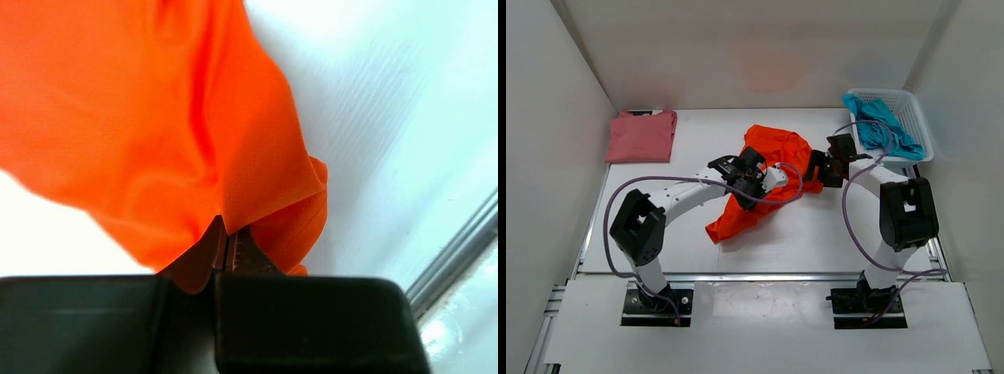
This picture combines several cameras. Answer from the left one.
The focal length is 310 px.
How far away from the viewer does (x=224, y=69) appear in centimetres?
17.5

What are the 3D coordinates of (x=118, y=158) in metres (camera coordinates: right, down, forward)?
(-0.084, -0.021, 0.205)

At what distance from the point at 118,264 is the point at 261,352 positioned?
0.250m

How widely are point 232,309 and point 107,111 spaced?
19.3cm

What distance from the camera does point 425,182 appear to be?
0.222 metres

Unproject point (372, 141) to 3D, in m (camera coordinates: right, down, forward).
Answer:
(0.089, -0.034, 0.208)

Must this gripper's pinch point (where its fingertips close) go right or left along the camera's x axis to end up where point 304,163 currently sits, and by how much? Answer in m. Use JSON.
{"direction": "right", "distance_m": 0.036}

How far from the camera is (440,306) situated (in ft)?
0.872

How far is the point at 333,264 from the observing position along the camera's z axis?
252 mm

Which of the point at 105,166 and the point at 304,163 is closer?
the point at 304,163

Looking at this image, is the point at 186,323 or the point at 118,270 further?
the point at 118,270

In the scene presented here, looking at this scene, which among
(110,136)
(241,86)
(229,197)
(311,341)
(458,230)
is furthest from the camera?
(458,230)

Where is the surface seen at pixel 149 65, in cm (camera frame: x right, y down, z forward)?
(-5.6, -7.4, 18.1)

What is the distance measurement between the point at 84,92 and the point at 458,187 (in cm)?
26.7

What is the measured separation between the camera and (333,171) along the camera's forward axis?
8.57 inches

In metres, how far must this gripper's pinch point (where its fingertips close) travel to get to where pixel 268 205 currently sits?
0.022

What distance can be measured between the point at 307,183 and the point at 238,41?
0.293 feet

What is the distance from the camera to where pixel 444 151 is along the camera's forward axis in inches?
8.31

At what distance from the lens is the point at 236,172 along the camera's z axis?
0.144 m

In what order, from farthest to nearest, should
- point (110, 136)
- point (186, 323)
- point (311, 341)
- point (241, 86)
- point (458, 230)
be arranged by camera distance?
point (458, 230)
point (110, 136)
point (241, 86)
point (186, 323)
point (311, 341)

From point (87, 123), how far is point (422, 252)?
269mm

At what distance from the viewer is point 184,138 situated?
196 millimetres

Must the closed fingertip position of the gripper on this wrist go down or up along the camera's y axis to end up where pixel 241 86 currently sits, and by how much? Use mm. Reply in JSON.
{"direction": "up", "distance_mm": 73}

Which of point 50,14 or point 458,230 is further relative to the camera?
point 458,230

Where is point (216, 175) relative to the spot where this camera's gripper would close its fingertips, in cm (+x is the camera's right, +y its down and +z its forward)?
(-1.2, -2.6, 5.5)

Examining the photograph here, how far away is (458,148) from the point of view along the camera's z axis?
8.29 inches

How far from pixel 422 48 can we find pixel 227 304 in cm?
21.2
